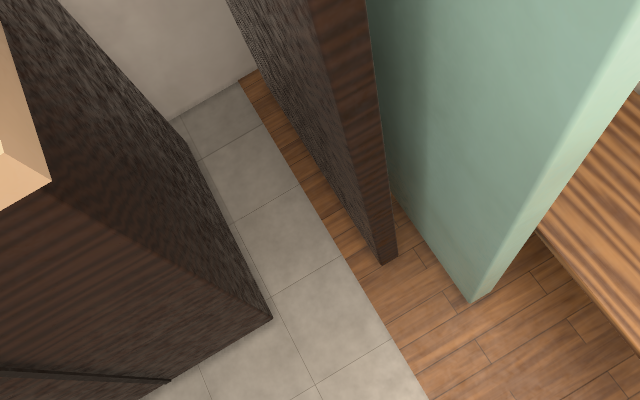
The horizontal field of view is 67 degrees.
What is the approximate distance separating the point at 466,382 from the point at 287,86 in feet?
4.638

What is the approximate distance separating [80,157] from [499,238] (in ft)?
3.530

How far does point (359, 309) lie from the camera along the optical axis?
2219mm

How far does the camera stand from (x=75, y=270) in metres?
1.118

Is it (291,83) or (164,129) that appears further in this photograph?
(164,129)

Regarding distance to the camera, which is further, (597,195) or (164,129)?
(164,129)

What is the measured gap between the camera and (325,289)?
7.492 feet

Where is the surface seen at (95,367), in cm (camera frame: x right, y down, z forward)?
(-77.6, 57.9, 166.0)

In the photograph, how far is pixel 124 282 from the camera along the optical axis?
1.279 metres

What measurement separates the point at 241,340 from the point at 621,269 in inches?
62.33

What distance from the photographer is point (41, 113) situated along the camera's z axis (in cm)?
105.4

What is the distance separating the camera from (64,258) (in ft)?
3.474

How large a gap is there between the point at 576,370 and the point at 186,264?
1.616 metres

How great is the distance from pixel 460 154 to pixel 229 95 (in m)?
1.898

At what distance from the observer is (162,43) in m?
2.379

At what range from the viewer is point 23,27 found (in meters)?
1.251

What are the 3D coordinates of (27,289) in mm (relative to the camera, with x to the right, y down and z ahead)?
(-660, 202, 1085)

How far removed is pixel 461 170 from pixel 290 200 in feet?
4.359

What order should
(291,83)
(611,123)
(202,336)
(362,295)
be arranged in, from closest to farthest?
(291,83)
(611,123)
(202,336)
(362,295)

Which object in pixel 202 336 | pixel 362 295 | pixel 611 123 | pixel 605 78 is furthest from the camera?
pixel 362 295

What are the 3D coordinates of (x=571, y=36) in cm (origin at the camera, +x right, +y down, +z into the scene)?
(32.4, -21.1, 61.9)

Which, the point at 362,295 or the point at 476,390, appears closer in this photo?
the point at 476,390

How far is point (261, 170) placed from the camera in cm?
259.1
